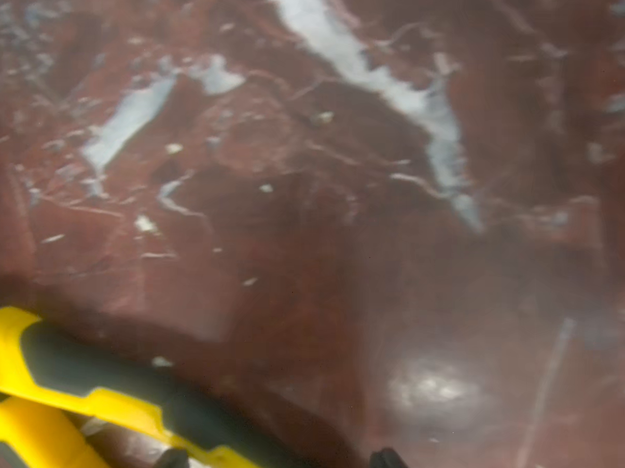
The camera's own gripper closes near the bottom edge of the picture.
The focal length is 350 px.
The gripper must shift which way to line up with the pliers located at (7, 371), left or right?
Left
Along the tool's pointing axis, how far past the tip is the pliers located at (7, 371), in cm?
Approx. 1 centimeter
